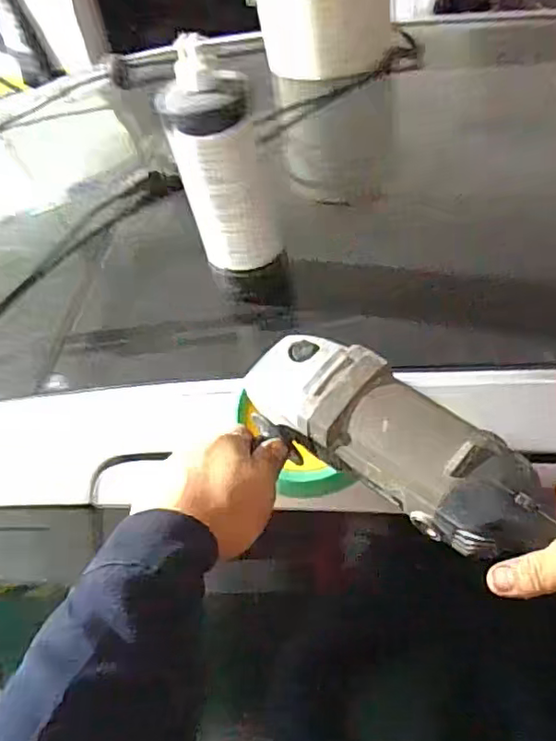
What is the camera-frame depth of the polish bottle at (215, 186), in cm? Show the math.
Edge pixels: (185, 32), (251, 301)
Physical size across the line of sight ≈ 29.0 cm
Size in the image = √((251 − 185)² + (301 − 32)²) = 277 px
Focal length ≈ 610 px
Distance from the camera = focal length × physical size ÷ size in the image = 610 × 29.0 ÷ 277 = 63.9 cm
